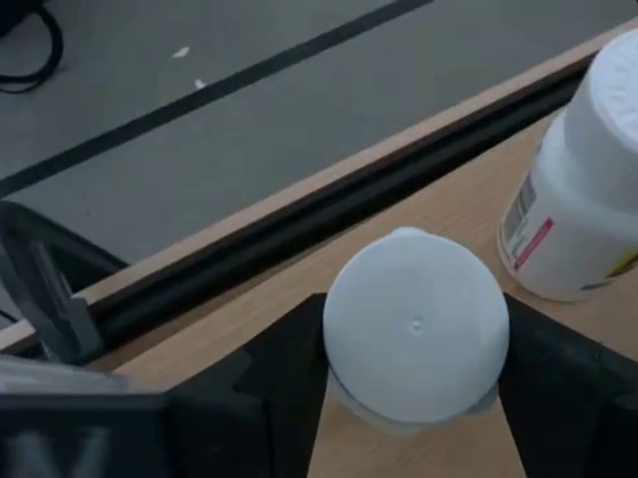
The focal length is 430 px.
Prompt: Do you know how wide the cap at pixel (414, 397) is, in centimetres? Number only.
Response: 4

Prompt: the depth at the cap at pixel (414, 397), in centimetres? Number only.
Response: 8

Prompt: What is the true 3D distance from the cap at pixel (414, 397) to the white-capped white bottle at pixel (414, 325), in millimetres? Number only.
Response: 14

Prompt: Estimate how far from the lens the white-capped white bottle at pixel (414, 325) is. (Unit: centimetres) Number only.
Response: 9

